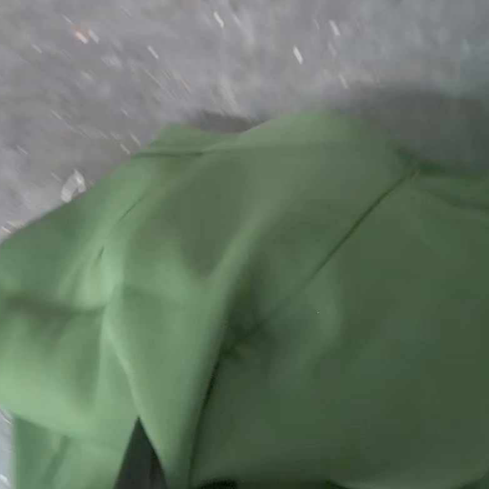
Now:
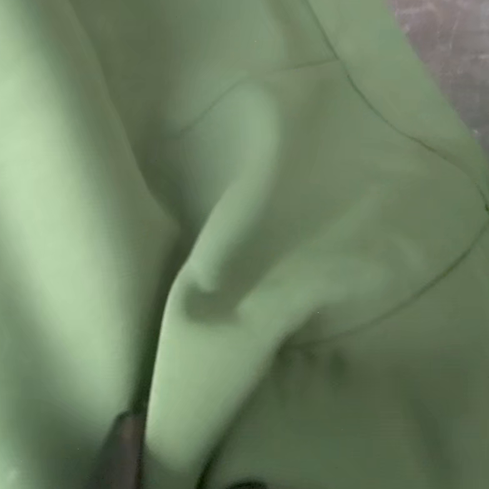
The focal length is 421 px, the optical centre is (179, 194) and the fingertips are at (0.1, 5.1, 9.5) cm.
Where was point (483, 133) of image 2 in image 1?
[472, 46]
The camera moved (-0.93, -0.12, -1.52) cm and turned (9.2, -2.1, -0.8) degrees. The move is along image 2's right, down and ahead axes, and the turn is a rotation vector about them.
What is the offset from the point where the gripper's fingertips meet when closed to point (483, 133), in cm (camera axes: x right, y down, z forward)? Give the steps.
Match in image 1: (472, 46)
Lens distortion: small, but non-square pixels can throw off triangulation
Estimated depth ≈ 25.0 cm
Right of the camera ≈ 18.1 cm
Down from the camera ≈ -3.4 cm
From the fingertips = (right, down, depth) - fingertips = (18.1, -3.4, 25.0) - (0.1, 5.1, 9.5) = (18.0, -8.5, 15.5) cm
Would the fingertips close on that exact spot? no
